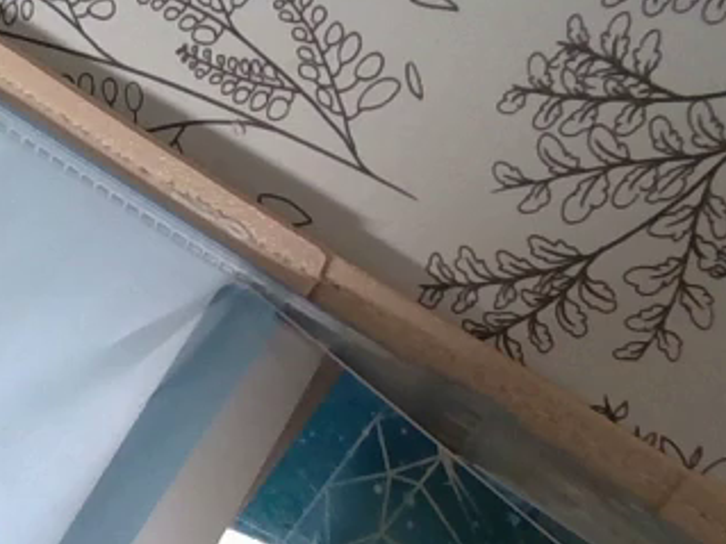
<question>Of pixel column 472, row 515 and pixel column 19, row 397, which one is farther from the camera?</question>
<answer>Pixel column 19, row 397</answer>
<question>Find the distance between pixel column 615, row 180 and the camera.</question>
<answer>0.09 metres</answer>
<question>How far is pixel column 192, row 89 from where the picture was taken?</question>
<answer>0.10 metres</answer>
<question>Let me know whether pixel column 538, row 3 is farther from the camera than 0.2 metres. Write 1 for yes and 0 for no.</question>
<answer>0</answer>
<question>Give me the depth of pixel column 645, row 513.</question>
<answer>0.09 metres</answer>
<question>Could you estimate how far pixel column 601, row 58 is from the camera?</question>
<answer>0.09 metres</answer>
